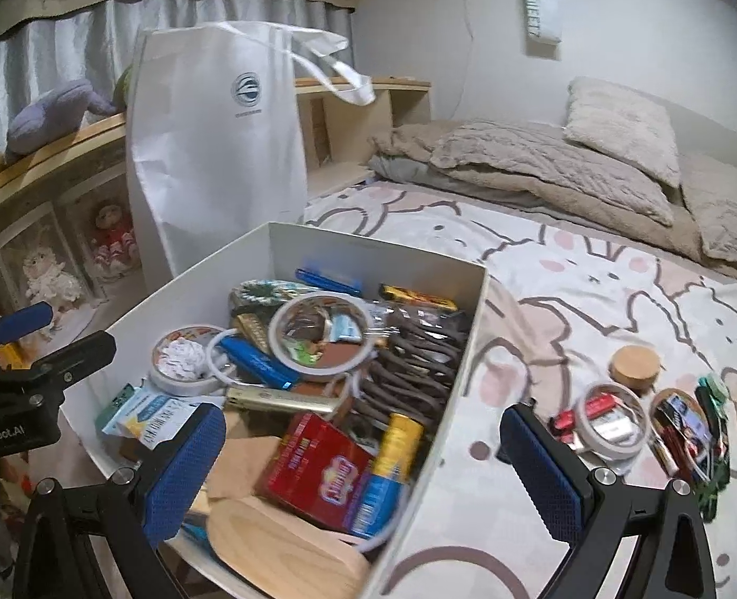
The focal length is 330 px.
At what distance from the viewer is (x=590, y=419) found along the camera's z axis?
0.25 m

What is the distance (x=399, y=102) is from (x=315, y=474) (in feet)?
4.41

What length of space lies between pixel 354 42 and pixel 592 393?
1.50 m

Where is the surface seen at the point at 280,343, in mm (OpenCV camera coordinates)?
(-76, 37, 271)

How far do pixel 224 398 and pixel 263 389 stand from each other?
33 mm

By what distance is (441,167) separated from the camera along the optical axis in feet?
2.57

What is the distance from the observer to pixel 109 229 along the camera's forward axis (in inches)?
17.70

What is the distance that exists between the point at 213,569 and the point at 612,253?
2.436ft

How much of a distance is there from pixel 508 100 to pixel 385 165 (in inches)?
23.24

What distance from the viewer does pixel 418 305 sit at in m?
0.30

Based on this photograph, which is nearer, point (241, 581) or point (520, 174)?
point (241, 581)

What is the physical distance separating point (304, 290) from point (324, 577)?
257 mm

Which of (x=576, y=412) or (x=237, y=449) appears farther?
(x=576, y=412)

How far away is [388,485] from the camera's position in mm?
165

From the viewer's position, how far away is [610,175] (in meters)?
0.62

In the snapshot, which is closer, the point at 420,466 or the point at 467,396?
the point at 420,466

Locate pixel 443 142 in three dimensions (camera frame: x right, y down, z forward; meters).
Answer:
(0.203, -0.428, 0.797)

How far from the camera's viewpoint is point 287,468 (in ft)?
0.50

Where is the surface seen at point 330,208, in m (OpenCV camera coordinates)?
(-0.083, -0.201, 0.696)

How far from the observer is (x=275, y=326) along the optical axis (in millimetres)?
277

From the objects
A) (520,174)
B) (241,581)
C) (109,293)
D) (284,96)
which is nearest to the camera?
(241,581)

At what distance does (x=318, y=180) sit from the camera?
87.4cm

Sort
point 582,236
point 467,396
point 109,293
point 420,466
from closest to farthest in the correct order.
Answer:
1. point 420,466
2. point 467,396
3. point 109,293
4. point 582,236
